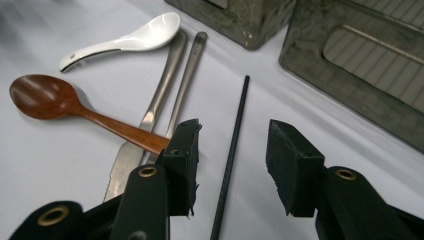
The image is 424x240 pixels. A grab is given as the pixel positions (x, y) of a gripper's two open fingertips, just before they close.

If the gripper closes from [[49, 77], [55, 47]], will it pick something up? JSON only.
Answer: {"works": false, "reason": "misses"}

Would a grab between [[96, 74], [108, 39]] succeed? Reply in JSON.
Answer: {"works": true}

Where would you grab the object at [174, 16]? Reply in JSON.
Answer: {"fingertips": [[118, 35], [183, 55]]}

